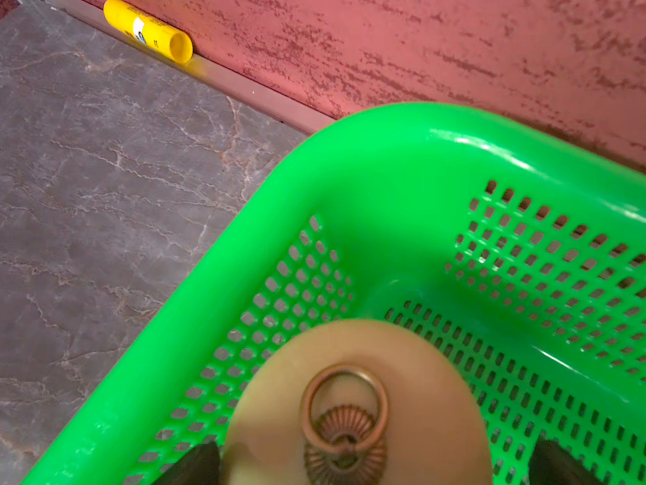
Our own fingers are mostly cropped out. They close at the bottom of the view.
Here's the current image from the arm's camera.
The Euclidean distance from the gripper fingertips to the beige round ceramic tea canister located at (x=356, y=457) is 0.013 m.
